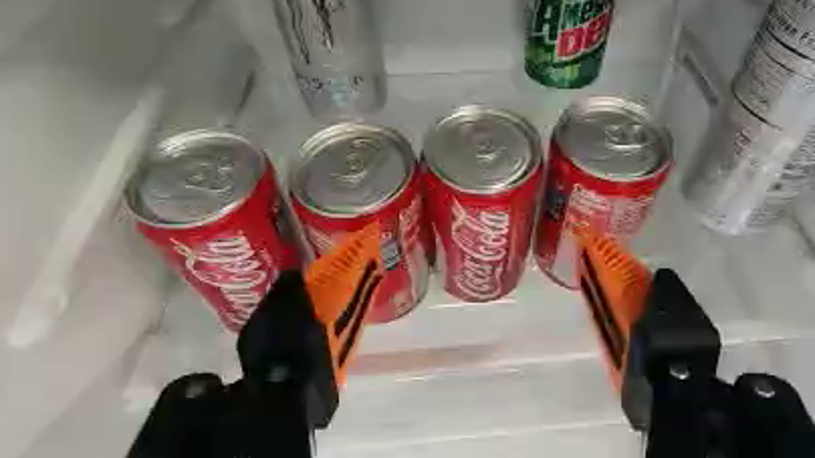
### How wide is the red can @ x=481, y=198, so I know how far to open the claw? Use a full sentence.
To fit around the red can @ x=481, y=198, the fingers should spread 0.051 meters.

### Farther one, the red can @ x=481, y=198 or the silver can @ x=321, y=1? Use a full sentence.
Of the red can @ x=481, y=198 and the silver can @ x=321, y=1, the one farther from the camera is the silver can.

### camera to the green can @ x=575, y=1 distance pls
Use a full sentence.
In camera coordinates, the green can @ x=575, y=1 has a depth of 0.339 meters.

